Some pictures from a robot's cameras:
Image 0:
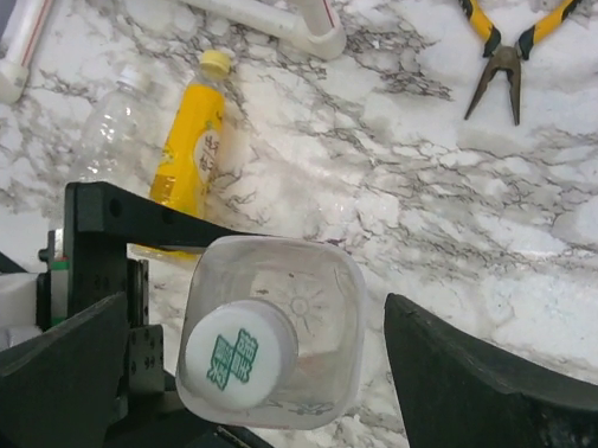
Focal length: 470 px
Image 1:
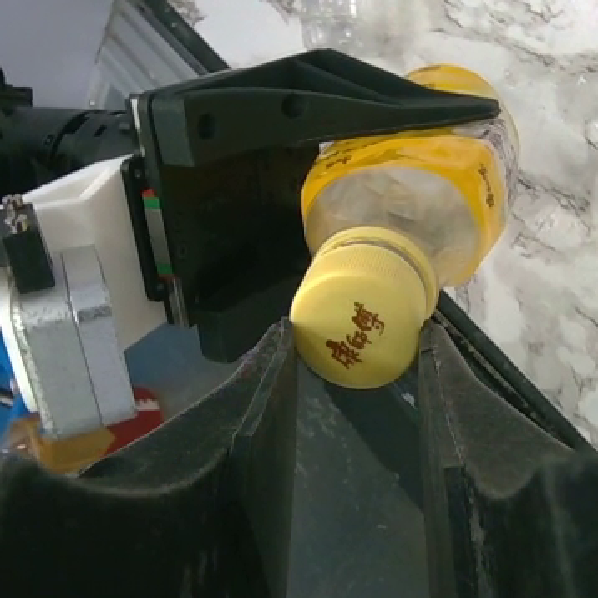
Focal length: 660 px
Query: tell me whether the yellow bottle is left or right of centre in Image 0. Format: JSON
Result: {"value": "left"}
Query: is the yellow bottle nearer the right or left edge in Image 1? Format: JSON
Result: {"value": "right"}
